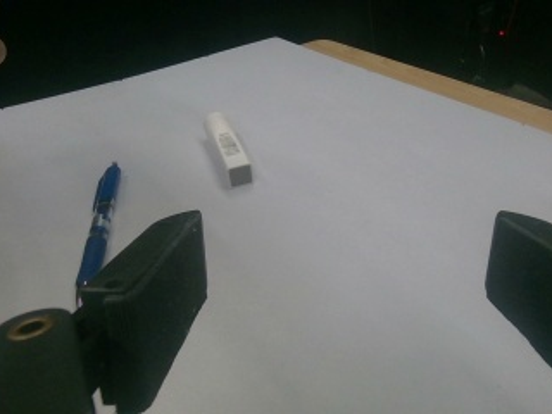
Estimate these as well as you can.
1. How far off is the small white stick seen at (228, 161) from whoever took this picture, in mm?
293 millimetres
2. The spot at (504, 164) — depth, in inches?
11.8 inches
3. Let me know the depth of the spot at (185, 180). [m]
0.312 metres
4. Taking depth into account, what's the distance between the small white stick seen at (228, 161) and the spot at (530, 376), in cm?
23.2 centimetres
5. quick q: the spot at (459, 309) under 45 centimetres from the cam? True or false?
true
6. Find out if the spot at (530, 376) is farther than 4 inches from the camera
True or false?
true
